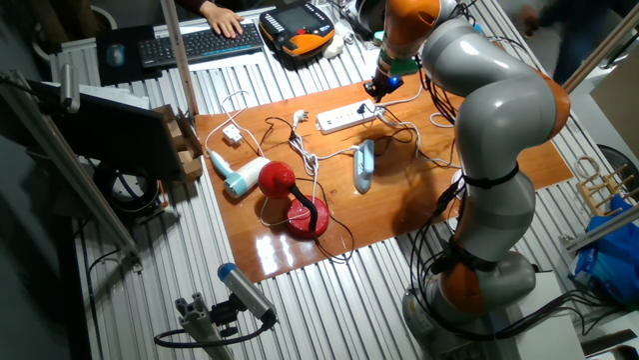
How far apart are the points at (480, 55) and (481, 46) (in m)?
0.021
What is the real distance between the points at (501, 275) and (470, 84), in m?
0.404
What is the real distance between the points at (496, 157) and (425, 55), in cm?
29.1
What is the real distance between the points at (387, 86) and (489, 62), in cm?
48.3
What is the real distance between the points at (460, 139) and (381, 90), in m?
0.554
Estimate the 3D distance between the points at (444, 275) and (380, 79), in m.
0.593
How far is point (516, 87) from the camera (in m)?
0.811
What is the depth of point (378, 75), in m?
1.292
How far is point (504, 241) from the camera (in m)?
0.902
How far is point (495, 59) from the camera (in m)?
0.888
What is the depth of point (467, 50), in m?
0.903
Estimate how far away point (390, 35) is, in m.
1.122
